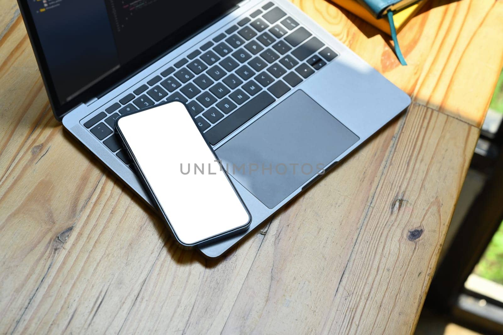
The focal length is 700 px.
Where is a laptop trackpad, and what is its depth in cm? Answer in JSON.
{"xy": [284, 148], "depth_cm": 79.0}
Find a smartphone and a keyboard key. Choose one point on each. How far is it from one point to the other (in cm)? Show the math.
Smartphone: pixel (182, 174), depth ≈ 75.1 cm
Keyboard key: pixel (239, 117), depth ≈ 80.7 cm
Offset across the image ≈ 8.8 cm
Depth offset = 80.7 - 75.1 = 5.6 cm
Distance = √(offset across the image² + depth offset²) = √(8.8² + 5.6²) = 10.4 cm
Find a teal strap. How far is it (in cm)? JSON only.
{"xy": [395, 38], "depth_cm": 88.4}
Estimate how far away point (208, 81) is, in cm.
82.5
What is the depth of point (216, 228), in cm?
72.3
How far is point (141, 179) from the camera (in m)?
0.749
